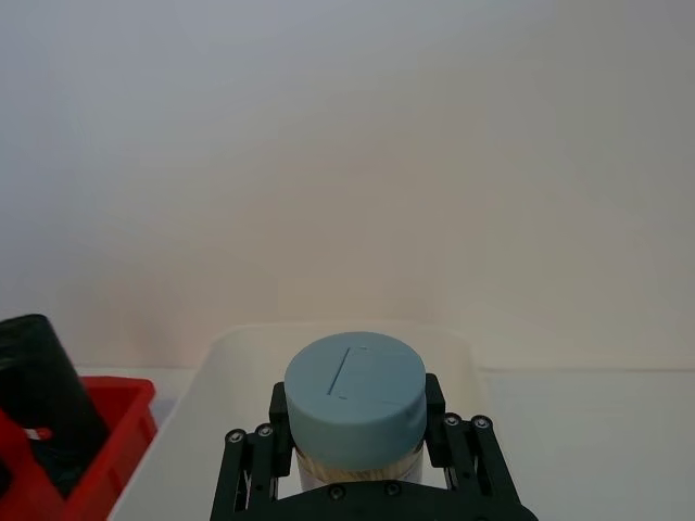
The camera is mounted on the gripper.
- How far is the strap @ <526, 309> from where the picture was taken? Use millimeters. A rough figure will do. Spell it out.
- Not in this picture
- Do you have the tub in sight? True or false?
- True
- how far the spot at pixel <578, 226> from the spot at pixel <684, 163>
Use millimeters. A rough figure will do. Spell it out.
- Eighty-seven millimetres
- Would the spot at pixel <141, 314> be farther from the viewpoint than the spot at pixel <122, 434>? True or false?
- True
